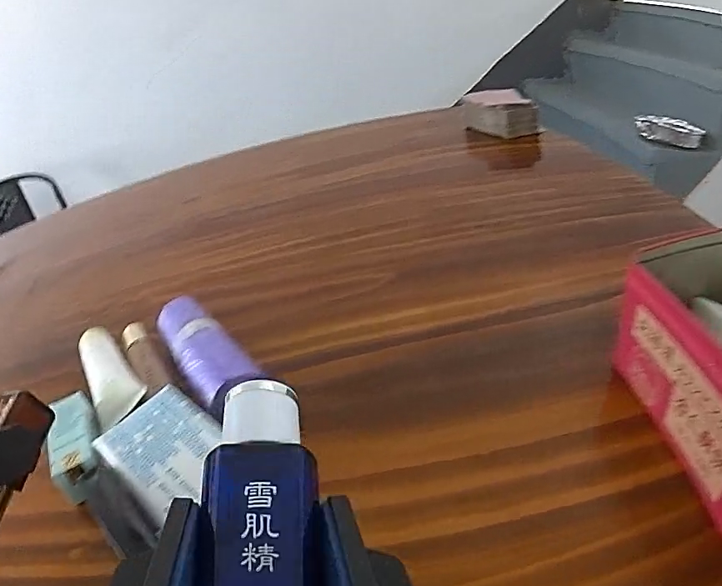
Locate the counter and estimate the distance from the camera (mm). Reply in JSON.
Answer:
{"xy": [433, 278], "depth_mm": 342}

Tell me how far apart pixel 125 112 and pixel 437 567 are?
6.589ft

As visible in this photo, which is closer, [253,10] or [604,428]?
[604,428]

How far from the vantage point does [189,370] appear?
0.841 ft

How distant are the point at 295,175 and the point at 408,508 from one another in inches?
18.82

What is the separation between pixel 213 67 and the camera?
5.649ft

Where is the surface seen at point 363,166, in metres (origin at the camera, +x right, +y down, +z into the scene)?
(0.007, -0.146, 0.583)

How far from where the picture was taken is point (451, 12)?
5.563 ft

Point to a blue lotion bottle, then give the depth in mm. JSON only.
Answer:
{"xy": [258, 563], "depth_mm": 90}

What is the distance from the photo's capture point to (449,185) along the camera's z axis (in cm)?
49.2

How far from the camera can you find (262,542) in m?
0.094

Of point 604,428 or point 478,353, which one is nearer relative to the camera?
point 604,428

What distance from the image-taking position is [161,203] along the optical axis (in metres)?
0.630

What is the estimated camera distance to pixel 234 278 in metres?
0.392

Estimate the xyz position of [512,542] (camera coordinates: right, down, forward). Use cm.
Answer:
(6.1, 8.9, 17.1)

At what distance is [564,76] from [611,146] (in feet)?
2.356

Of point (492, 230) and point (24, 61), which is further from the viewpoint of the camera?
point (24, 61)

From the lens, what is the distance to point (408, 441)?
22.4cm

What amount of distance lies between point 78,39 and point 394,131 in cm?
157.8
